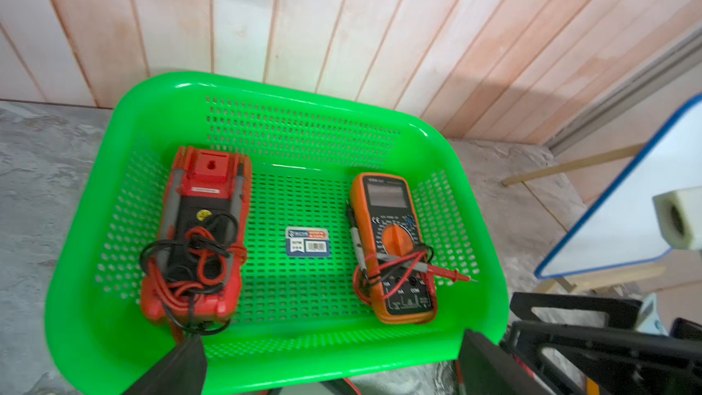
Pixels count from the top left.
Which side of centre would the red-cased meter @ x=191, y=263 appear on in a copy of this photo wrongly mirrored left-to-right twice, right or left?
left

In 'from the camera, the orange-cased black-faced multimeter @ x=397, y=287 is on the ___ of the red-cased meter', which option is correct, left or right?
right

